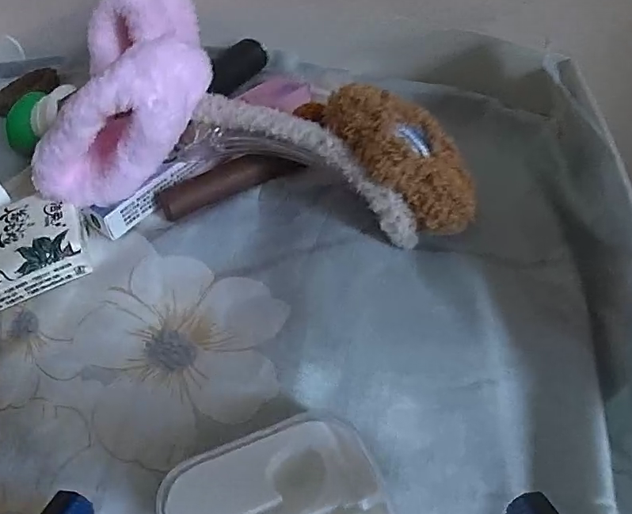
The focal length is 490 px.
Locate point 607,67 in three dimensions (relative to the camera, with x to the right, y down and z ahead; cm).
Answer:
(16.0, -11.3, 22.1)

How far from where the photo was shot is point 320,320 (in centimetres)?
15.9

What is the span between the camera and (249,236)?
0.602ft

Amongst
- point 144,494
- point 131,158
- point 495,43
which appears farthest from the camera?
point 495,43

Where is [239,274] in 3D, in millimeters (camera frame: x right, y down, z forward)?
(-27, 6, 172)

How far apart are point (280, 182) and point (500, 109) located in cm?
12.9

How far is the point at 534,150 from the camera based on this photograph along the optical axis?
22.1cm

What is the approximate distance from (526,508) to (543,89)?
232mm

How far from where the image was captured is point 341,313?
16.0 cm

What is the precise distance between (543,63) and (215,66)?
0.18 m

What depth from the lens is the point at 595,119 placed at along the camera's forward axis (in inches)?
7.39

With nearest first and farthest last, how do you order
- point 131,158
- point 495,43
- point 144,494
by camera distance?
point 144,494, point 131,158, point 495,43

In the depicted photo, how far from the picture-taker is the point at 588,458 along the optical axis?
126 millimetres

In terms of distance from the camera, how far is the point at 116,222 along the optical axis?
0.18 m

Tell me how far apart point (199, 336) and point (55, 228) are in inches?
2.98

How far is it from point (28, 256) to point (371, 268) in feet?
0.42

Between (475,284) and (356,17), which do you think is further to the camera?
(356,17)

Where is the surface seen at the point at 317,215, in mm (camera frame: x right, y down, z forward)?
(1, -16, 189)

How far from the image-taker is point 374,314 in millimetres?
160

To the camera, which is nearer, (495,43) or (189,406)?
(189,406)

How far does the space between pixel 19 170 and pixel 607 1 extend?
1.043 ft

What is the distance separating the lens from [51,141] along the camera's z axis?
0.514 feet
